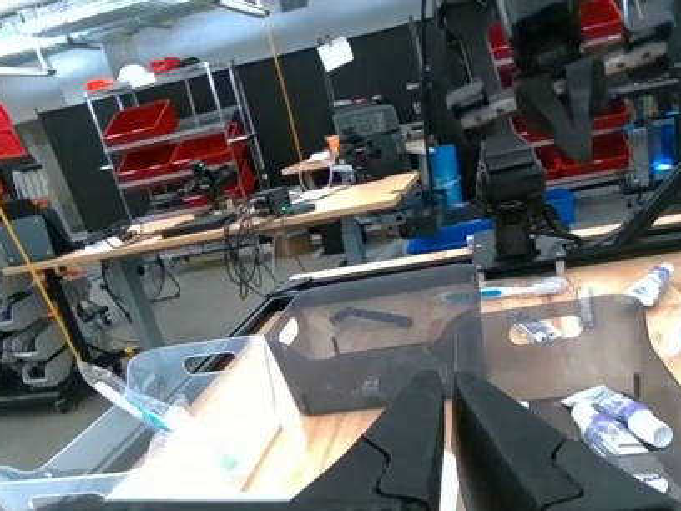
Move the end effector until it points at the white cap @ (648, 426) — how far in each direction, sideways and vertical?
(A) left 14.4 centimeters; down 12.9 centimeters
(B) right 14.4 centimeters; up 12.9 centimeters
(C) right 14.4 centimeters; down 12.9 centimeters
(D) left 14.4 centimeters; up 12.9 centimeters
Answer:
C
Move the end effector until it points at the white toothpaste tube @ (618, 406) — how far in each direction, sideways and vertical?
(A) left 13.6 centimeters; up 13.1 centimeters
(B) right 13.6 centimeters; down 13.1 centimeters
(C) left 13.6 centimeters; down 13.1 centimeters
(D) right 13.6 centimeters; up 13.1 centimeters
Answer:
B
